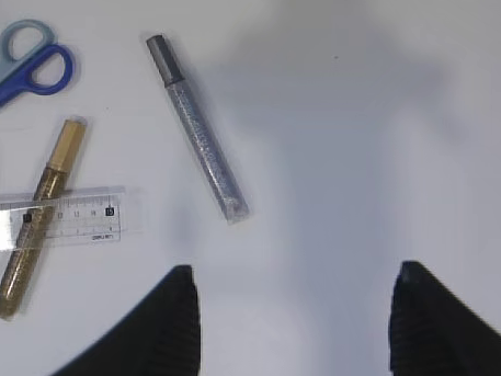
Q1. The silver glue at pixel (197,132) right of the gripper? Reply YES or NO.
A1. NO

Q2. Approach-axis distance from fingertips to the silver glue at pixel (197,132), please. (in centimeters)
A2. Around 22.3 centimeters

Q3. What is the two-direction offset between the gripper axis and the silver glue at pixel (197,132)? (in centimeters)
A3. Left: 5.7 centimeters, down: 4.9 centimeters

